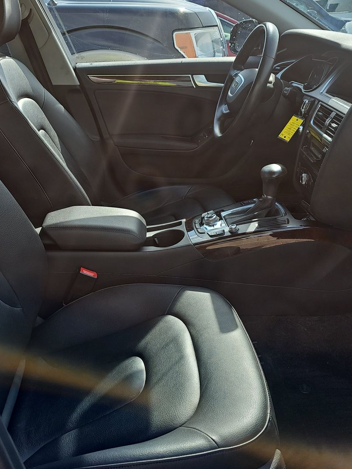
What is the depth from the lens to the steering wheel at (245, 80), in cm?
145.6
